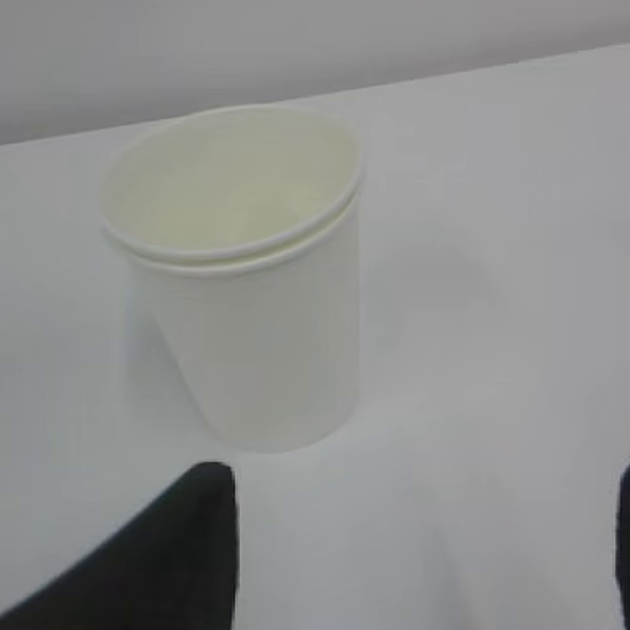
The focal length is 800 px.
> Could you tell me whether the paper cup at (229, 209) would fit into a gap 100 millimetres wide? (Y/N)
Y.
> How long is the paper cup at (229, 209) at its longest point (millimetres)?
Around 101 millimetres.
